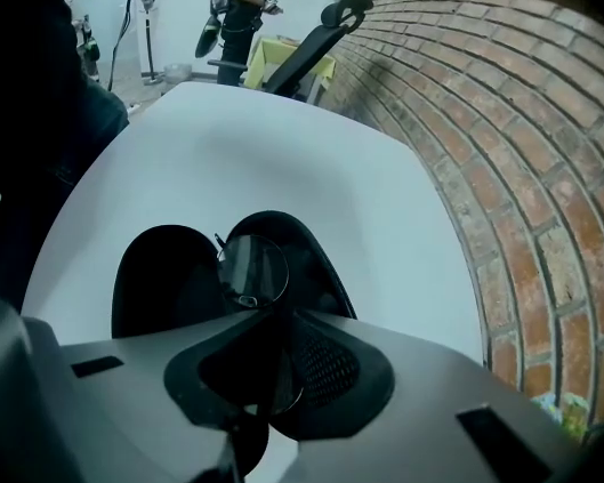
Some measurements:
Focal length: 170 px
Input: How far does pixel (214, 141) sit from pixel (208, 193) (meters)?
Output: ~0.092 metres
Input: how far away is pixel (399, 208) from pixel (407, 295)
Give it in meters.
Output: ~0.134 metres
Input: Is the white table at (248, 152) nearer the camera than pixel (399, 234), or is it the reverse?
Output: the white table at (248, 152)
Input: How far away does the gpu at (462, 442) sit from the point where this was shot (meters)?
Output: not in the image
